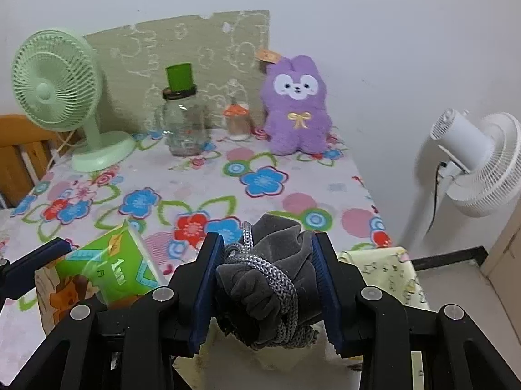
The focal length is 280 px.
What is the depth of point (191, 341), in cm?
6.5
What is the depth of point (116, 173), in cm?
52.0
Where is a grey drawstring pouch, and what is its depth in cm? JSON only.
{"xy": [264, 282], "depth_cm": 9.0}
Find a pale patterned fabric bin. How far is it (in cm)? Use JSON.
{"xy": [387, 268], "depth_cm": 23.3}
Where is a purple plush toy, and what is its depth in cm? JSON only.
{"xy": [298, 104], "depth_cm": 53.8}
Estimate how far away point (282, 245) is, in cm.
11.0
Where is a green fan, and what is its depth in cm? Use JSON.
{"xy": [59, 86], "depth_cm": 38.6}
